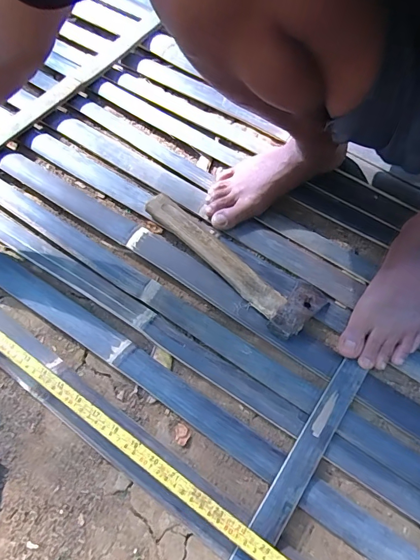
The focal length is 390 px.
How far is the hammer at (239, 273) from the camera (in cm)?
53.1
